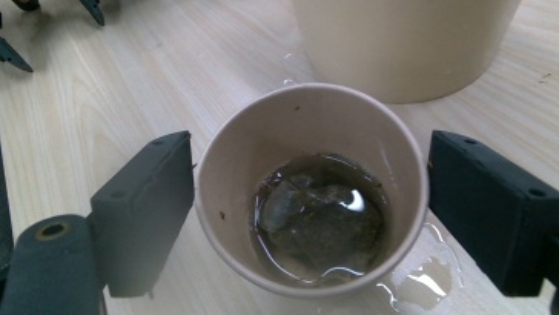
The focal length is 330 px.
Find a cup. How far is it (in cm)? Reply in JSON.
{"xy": [314, 119], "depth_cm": 13.8}
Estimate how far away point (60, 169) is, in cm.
23.9
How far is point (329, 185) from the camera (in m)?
0.15
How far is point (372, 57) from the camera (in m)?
0.19
